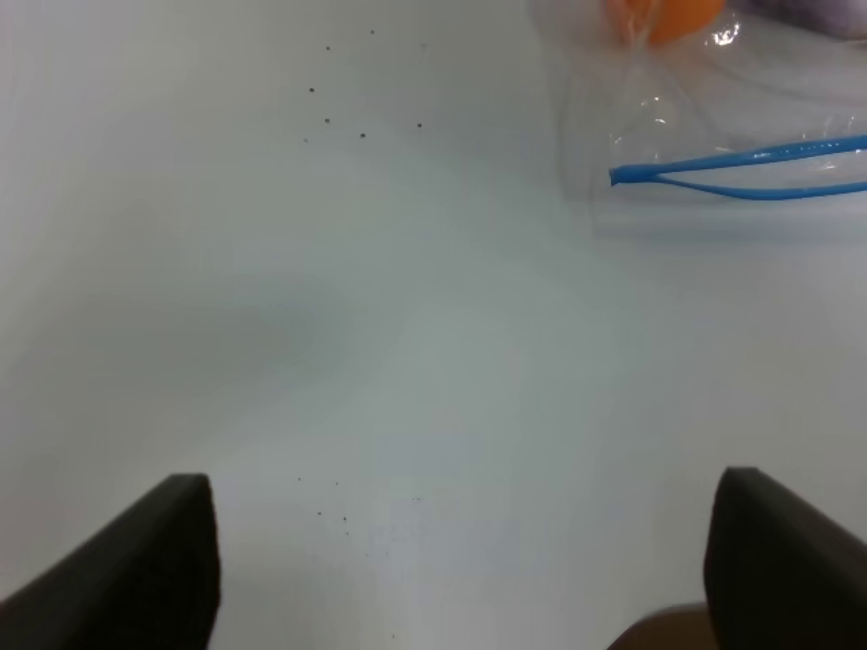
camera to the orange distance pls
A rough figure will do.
Approx. 35 centimetres.
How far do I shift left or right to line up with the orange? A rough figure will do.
Right: 10 centimetres.
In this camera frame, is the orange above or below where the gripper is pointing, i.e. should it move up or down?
Up.
